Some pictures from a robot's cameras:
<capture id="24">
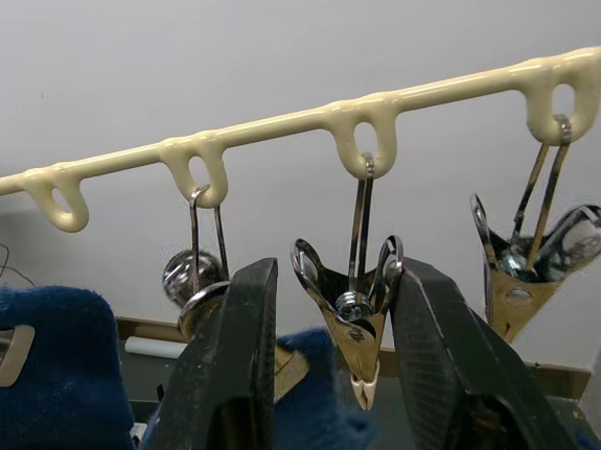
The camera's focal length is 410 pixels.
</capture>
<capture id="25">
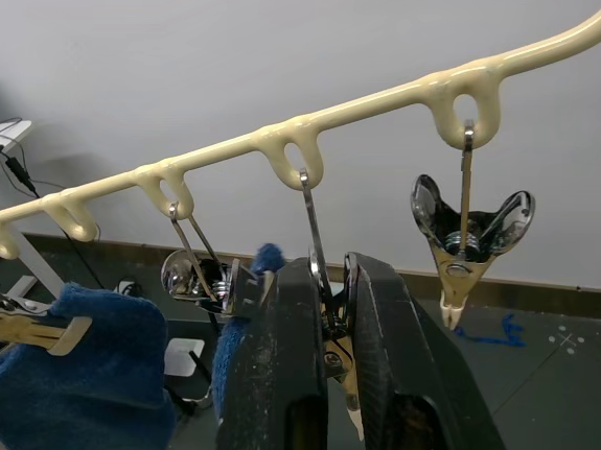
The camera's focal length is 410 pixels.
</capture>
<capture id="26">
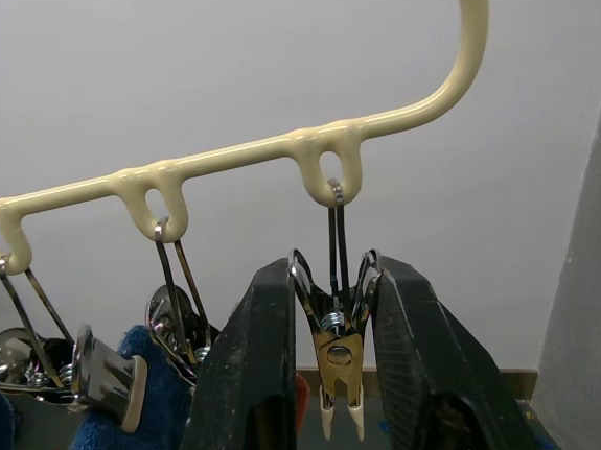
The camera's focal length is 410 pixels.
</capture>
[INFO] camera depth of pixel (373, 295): 3.7in.
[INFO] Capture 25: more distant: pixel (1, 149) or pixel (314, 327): Pixel (1, 149).
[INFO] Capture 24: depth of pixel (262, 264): 3.6in.
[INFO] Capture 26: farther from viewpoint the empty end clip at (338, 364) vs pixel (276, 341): The empty end clip at (338, 364).
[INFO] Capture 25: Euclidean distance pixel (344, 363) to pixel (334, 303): 0.6in.
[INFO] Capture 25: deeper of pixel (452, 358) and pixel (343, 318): Pixel (343, 318).
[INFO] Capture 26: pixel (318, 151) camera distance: 4.3in.
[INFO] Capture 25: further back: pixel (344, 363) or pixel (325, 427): Pixel (344, 363).
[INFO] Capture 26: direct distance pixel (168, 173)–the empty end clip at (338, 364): 2.8in.
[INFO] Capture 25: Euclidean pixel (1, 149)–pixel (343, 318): 43.3in.
